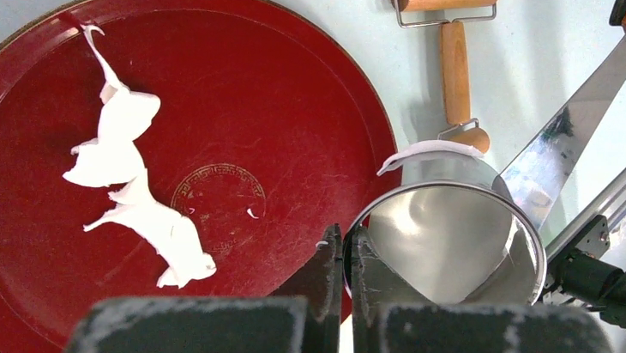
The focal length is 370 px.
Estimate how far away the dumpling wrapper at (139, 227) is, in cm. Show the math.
Actual size: about 8.3 cm
Edge pixels: (109, 193), (188, 281)
Apparent size = sqrt((188 - 109)^2 + (281 - 193)^2) = 118 px
Depth = focal length * actual size / apparent size = 370 * 8.3 / 118 = 26.0 cm
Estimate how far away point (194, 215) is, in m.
0.275
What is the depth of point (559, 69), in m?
0.441
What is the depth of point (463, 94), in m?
0.343
